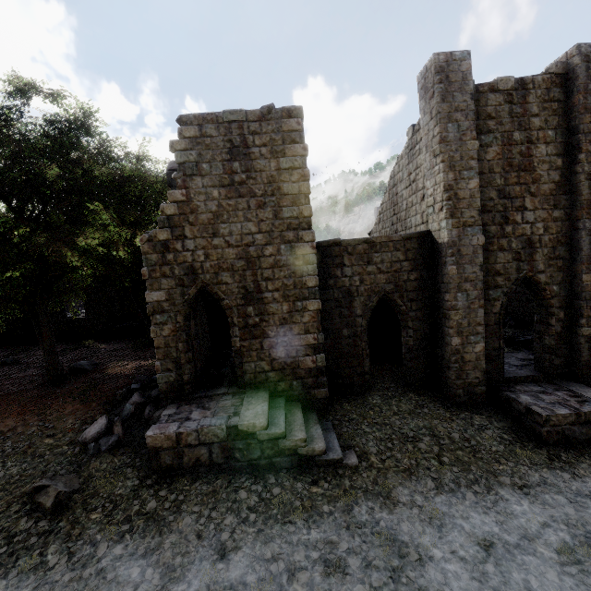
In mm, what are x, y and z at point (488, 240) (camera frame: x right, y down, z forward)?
(7289, -2070, 11133)

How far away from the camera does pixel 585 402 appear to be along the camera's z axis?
9.84 meters

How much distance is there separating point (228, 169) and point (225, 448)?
8.89m

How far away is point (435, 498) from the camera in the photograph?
307 inches

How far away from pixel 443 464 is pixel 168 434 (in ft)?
26.5

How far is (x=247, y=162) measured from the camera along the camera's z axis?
33.3 feet

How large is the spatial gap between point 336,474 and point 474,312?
24.5 ft

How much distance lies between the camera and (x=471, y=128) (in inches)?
409

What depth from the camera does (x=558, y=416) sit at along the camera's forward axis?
9.28 meters

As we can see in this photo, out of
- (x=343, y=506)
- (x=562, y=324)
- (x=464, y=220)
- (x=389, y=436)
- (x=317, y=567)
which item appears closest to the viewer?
(x=317, y=567)

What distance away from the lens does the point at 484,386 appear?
1119 cm

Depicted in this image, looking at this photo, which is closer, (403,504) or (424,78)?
(403,504)

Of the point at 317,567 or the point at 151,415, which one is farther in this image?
the point at 151,415

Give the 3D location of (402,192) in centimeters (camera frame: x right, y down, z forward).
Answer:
(532, -514, 1474)

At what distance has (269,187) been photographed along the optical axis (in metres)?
10.3

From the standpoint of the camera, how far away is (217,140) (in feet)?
32.9

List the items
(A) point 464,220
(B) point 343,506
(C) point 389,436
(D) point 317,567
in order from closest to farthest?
(D) point 317,567
(B) point 343,506
(C) point 389,436
(A) point 464,220

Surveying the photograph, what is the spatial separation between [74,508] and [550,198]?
710 inches

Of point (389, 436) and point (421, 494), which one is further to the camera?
point (389, 436)

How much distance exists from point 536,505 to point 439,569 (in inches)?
135

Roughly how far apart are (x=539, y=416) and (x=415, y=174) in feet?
33.6

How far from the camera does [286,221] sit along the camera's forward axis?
10398 millimetres

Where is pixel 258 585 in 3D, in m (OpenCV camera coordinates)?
(-0.75, 5.84, 5.94)
